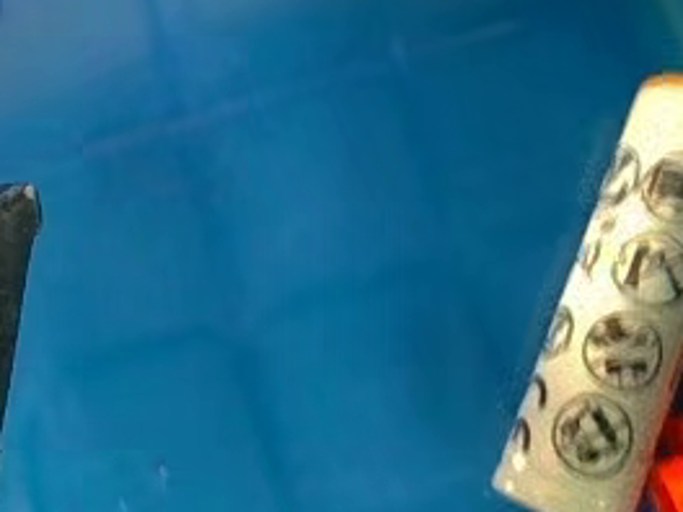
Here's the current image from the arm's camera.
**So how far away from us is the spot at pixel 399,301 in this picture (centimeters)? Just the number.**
13.5

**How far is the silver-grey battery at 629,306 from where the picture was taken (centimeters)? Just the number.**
12.1

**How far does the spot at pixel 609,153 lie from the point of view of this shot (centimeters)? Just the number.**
13.7

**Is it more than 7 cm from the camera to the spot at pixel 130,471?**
Yes

